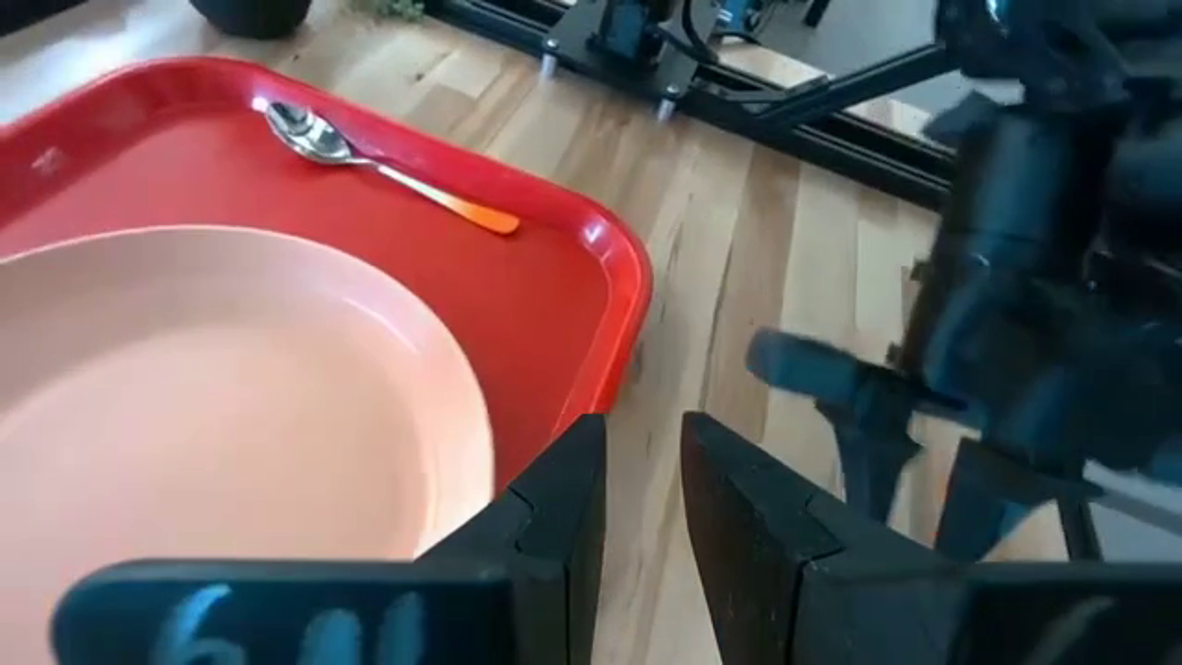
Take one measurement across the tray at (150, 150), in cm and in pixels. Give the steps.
Real size ≈ 35.4 cm
Opposite edges: (42, 108), (619, 379)
Size in pixels = √((619 − 42)² + (379 − 108)²) = 637 px
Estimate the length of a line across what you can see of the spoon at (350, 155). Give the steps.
Real size ≈ 17.1 cm
Opposite edges: (266, 112), (501, 234)
Size in pixels = √((501 − 266)² + (234 − 112)²) = 265 px
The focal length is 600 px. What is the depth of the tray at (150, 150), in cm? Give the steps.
Distance from the camera = focal length × real size ÷ size in pixels = 600 × 35.4 ÷ 637 = 33.3 cm
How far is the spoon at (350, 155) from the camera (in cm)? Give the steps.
Distance from the camera = focal length × real size ÷ size in pixels = 600 × 17.1 ÷ 265 = 38.7 cm
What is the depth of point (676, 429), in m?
0.325
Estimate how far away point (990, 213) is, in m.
0.238
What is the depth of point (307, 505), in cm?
25.3
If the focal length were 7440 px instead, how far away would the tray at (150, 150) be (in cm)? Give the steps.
Distance from the camera = focal length × real size ÷ size in pixels = 7440 × 35.4 ÷ 637 = 413.5 cm
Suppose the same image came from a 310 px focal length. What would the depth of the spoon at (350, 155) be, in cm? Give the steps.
Distance from the camera = focal length × real size ÷ size in pixels = 310 × 17.1 ÷ 265 = 20.0 cm
